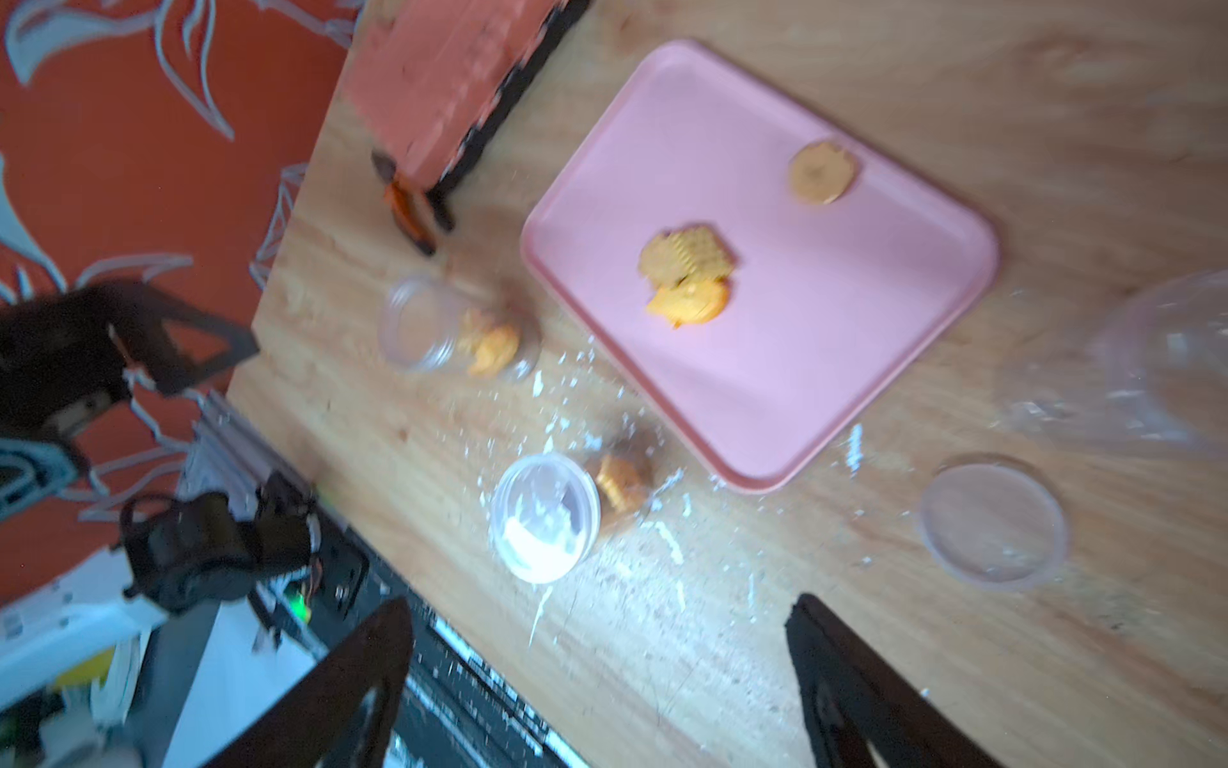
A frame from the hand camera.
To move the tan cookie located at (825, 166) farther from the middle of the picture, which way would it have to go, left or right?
right
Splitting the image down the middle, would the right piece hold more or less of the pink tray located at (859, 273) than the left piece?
more
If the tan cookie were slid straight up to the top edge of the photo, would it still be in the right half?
yes
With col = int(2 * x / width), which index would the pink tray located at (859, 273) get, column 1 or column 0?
column 1
